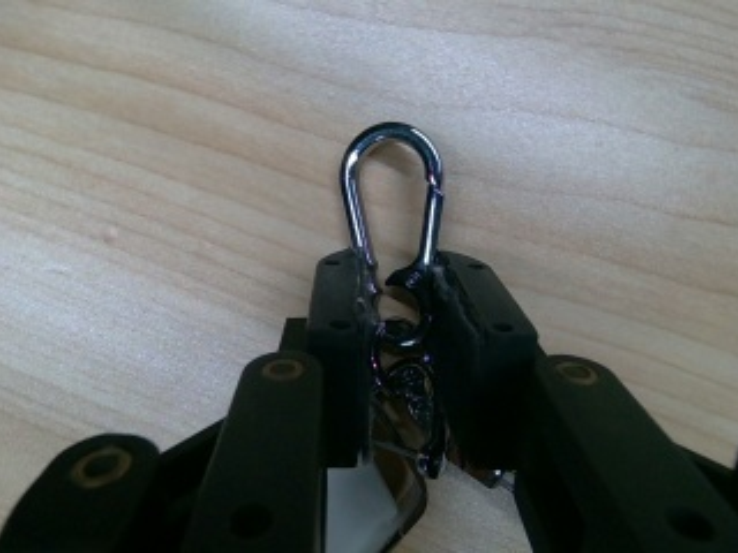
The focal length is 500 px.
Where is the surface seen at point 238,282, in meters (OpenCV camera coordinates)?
(-0.028, 0.001, 0.109)

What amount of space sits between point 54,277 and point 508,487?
11.1 cm

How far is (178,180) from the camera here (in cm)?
10.6

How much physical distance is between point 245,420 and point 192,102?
7.4 cm

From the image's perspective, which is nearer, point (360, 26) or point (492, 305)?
point (492, 305)

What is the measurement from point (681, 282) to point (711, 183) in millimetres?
23

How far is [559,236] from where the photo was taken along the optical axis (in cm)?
11.2

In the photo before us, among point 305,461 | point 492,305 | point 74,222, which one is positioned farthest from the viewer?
point 74,222

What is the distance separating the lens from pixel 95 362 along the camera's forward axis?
0.355ft

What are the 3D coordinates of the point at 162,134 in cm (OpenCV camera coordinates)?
(-4.4, -3.0, 10.5)

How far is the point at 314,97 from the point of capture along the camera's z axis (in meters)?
0.11

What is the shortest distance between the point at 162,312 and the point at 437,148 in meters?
0.07

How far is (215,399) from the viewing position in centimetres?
11.0

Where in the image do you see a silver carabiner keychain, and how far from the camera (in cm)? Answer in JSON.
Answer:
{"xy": [390, 197], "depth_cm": 11.0}

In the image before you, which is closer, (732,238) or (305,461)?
(305,461)

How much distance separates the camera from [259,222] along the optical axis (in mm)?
108

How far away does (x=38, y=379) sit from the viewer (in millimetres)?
108

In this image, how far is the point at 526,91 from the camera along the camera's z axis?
0.359 feet
